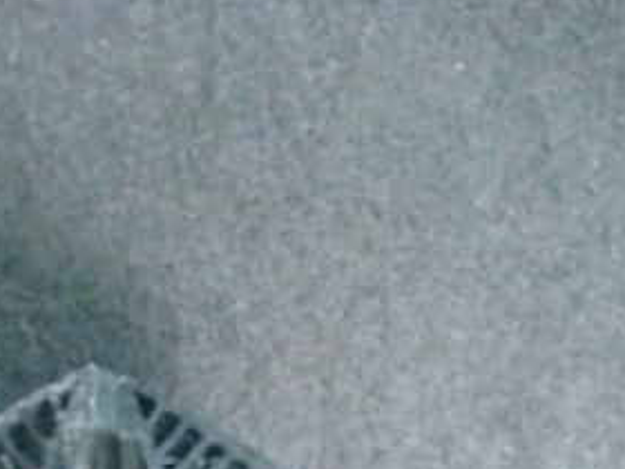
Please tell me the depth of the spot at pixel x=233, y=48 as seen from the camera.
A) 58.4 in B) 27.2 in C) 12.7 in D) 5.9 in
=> D
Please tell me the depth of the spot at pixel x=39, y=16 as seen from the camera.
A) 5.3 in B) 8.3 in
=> A
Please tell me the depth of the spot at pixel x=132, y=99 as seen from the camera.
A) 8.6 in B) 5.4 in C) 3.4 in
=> B
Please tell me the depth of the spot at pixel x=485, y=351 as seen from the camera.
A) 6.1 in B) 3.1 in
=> A
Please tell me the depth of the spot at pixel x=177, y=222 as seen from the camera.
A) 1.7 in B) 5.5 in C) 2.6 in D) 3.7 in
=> B
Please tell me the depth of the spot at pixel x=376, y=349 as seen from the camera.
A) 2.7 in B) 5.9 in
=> B
